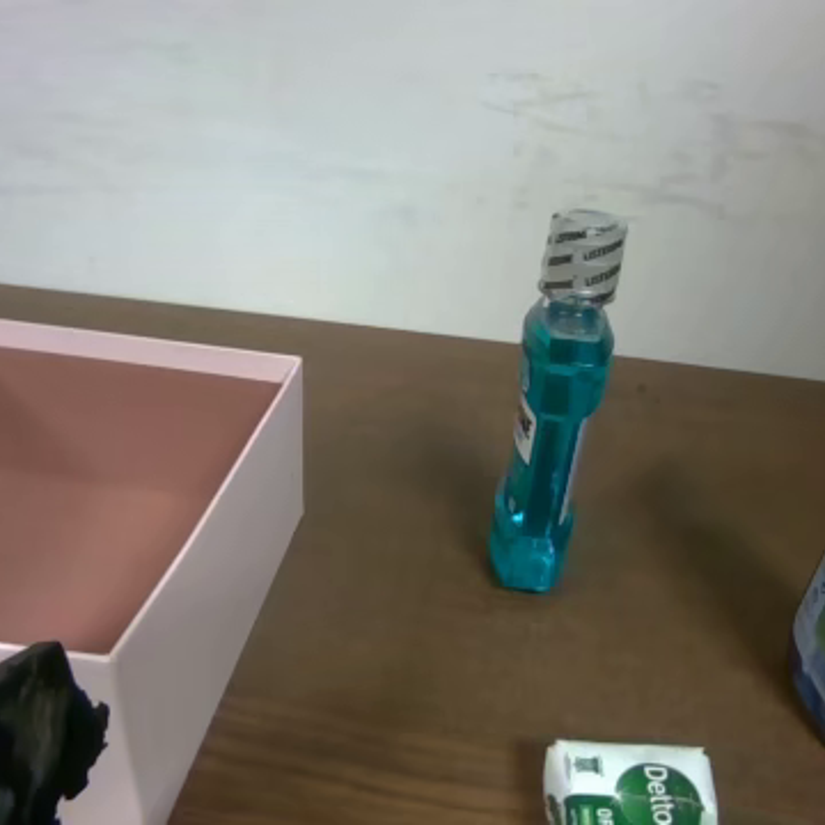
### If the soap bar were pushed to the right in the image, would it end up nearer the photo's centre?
no

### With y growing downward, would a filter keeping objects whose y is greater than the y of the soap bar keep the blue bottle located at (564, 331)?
no

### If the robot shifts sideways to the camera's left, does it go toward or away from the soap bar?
away from

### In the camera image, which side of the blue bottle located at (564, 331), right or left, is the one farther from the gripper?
right

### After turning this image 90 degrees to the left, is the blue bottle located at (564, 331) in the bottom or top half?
top

